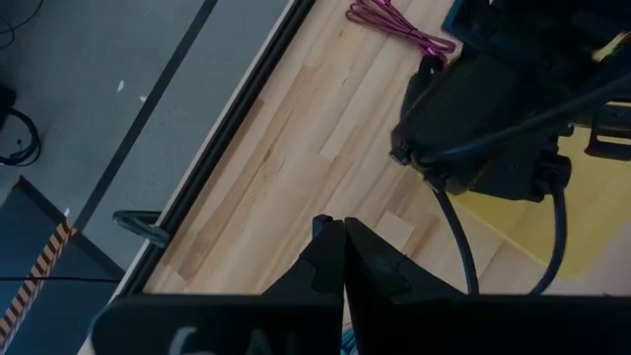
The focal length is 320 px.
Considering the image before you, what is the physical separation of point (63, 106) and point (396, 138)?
2131mm

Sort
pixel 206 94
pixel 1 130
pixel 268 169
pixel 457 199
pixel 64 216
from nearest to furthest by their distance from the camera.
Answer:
pixel 457 199, pixel 268 169, pixel 206 94, pixel 64 216, pixel 1 130

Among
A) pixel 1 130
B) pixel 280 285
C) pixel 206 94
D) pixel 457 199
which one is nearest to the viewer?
pixel 280 285

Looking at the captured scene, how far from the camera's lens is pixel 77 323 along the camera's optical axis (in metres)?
1.529

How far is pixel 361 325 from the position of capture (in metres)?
0.080

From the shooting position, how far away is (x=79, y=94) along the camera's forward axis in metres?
1.706

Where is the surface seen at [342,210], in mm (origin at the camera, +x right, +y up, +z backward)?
(34, -40, -434)

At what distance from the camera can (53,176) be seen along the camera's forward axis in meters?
1.683

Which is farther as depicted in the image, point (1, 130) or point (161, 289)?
point (1, 130)

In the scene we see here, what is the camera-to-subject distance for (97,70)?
1.694 m

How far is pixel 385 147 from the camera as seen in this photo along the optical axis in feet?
1.410

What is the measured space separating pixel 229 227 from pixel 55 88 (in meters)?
1.934

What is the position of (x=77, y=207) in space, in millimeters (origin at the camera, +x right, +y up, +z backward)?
(-1231, -138, -1617)

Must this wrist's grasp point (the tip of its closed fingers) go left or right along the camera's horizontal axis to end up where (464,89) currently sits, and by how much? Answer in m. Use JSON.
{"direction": "right", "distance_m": 0.069}

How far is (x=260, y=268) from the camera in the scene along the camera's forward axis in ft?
1.488

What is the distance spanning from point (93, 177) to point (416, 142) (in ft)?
6.131

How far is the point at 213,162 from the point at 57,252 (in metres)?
1.665

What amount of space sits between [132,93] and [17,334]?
1363 mm

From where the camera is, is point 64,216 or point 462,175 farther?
point 64,216

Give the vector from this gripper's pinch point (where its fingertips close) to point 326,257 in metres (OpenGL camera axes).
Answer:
(-0.008, 0.001, 0.036)

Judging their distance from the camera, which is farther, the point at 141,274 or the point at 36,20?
the point at 36,20

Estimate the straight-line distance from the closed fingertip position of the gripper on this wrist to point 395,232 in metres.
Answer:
0.320

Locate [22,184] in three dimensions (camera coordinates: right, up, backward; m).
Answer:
(-1.622, -0.023, -1.732)

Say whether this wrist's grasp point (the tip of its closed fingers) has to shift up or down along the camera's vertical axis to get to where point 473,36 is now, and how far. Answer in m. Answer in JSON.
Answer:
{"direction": "up", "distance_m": 0.094}

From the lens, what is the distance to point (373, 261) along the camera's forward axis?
73 mm

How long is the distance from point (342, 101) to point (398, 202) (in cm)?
16.2

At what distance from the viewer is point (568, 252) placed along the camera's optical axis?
1.176ft
